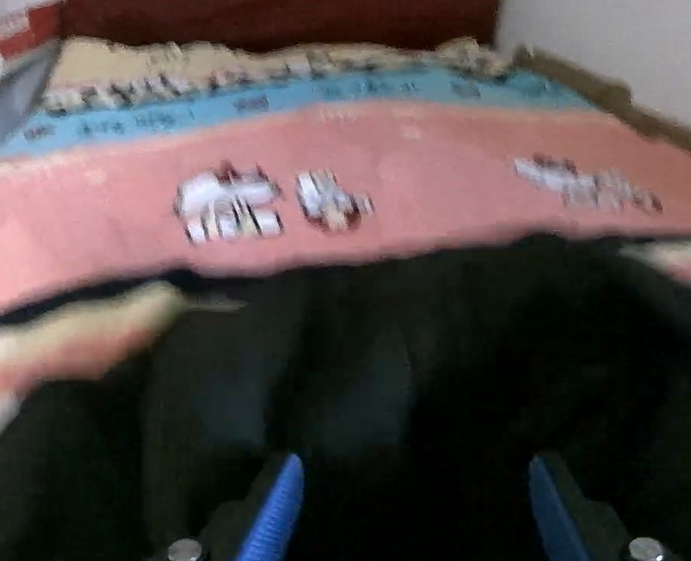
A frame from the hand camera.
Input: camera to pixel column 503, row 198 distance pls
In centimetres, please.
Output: 66.0cm
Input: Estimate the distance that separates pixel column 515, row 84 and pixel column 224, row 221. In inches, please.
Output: 41.4in
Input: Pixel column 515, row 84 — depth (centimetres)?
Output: 123.0cm
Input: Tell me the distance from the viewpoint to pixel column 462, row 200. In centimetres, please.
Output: 64.2cm
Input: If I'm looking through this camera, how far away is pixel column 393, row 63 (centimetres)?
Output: 127.0cm
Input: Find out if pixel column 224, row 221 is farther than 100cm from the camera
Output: nope
